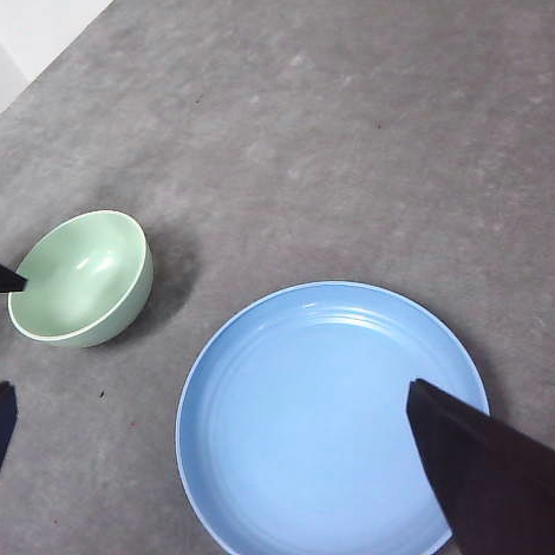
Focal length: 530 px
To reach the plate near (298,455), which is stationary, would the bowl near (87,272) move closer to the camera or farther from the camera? closer
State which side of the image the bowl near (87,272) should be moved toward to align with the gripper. right
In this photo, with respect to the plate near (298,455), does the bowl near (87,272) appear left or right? left
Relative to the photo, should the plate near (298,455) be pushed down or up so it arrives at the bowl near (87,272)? up
